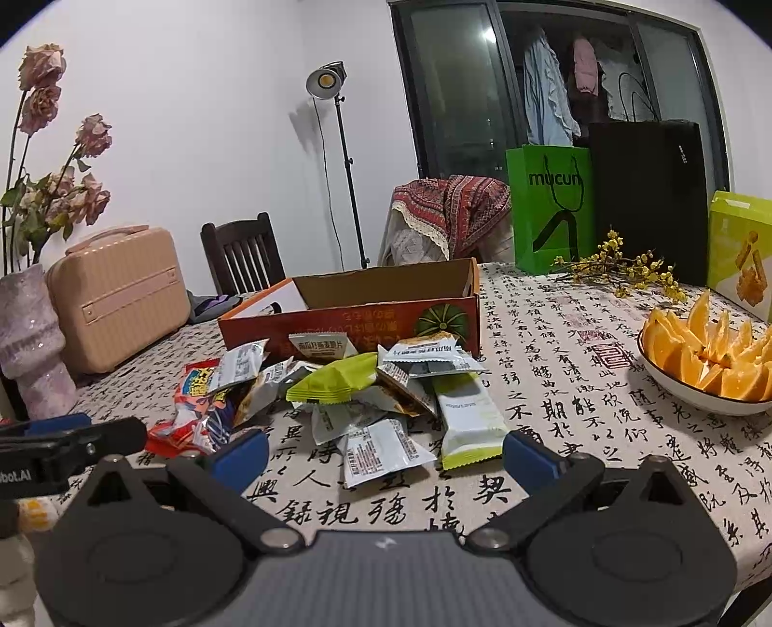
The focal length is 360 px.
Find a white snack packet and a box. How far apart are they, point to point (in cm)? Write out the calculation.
White snack packet: pixel (328, 347), depth: about 36.8 cm
Box: pixel (384, 306), depth: about 38.8 cm
Difference in the image plane: about 7.3 cm
Depth difference = 38.8 - 36.8 = 2.0 cm
Straight-line distance = sqrt(difference in the image plane^2 + depth difference^2) = sqrt(7.3^2 + 2.0^2) = 7.6 cm
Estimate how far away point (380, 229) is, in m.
1.976
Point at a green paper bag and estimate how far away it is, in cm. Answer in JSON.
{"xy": [550, 179], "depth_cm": 60.7}
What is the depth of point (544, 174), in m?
0.603
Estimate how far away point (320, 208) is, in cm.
199.8
